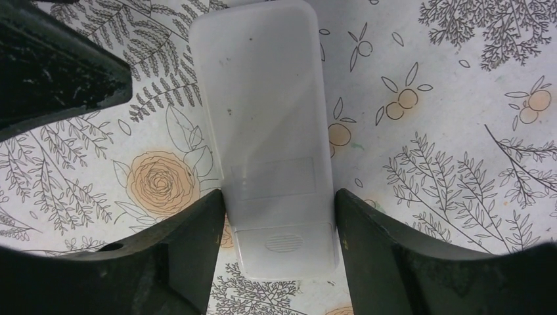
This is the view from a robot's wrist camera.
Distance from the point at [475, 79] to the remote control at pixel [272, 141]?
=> 9.9 centimeters
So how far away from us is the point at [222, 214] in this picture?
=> 14.3 centimeters
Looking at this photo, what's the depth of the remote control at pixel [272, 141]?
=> 12.6 centimeters
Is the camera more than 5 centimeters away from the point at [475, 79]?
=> yes
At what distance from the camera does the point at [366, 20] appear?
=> 12.6 centimeters
